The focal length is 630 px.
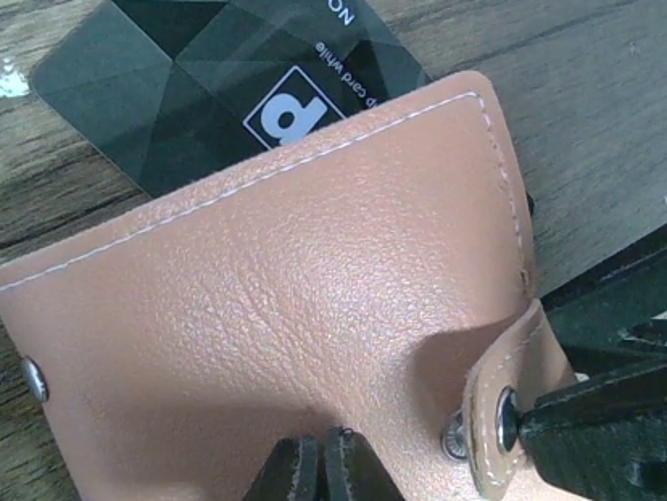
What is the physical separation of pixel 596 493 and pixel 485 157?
0.054m

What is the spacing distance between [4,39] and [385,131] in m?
0.058

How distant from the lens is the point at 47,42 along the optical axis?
0.093 m

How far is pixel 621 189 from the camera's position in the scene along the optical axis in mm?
146

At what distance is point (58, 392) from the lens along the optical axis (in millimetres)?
83

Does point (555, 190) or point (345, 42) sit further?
point (555, 190)

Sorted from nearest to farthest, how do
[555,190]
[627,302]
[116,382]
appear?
[116,382]
[627,302]
[555,190]

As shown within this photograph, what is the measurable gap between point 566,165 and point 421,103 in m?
0.056

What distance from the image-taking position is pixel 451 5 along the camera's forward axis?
12.5 centimetres

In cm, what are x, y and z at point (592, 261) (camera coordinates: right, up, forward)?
(5.8, -0.3, 14.2)

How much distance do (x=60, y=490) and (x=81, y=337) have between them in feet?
0.094

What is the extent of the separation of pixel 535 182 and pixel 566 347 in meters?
0.038

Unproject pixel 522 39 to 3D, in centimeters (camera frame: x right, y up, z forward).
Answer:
(4.0, 4.5, 13.3)

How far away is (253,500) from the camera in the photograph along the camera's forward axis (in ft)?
0.232

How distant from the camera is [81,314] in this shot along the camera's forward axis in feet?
0.270

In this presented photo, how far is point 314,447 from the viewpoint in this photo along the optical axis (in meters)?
0.086

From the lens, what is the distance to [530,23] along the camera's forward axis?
134 millimetres

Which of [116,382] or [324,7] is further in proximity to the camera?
[324,7]

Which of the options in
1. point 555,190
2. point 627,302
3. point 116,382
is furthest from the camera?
point 555,190

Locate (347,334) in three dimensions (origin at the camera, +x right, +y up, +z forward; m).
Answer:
(0.002, -0.012, 0.095)

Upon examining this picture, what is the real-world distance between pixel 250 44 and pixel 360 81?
0.070 feet

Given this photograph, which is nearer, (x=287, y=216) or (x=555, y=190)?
(x=287, y=216)

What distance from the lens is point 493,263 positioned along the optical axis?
10.3cm
